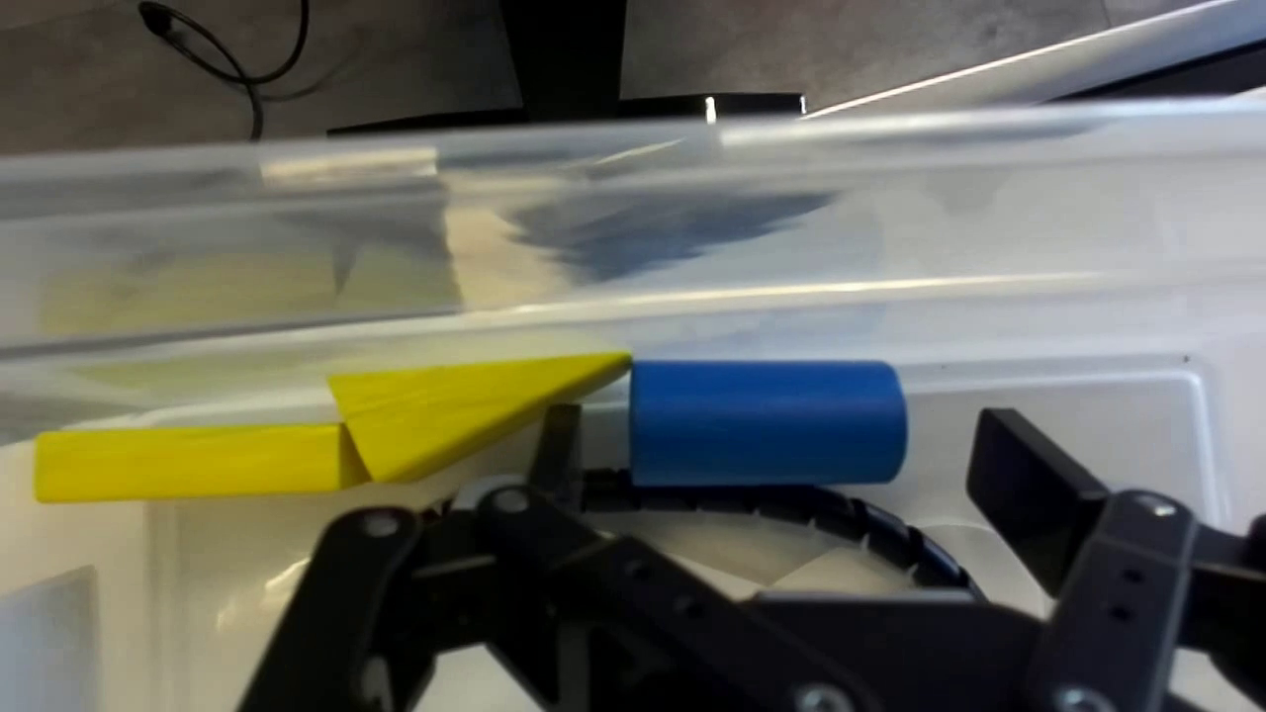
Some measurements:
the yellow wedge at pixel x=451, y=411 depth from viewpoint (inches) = 6.0
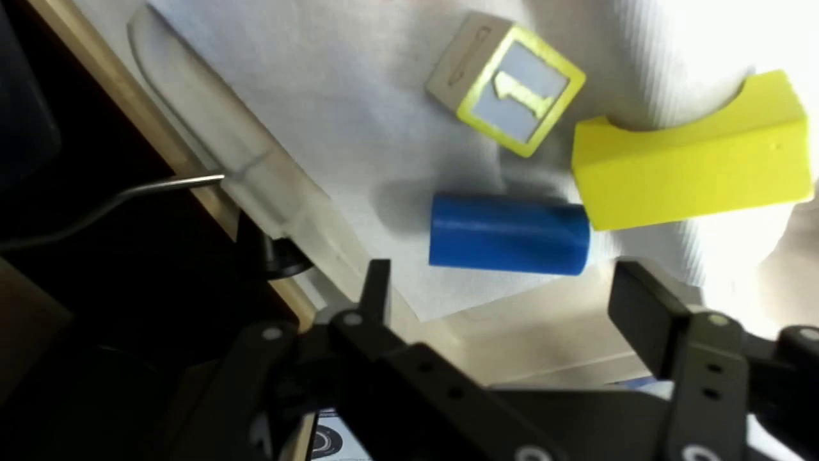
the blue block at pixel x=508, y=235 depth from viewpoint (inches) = 7.2
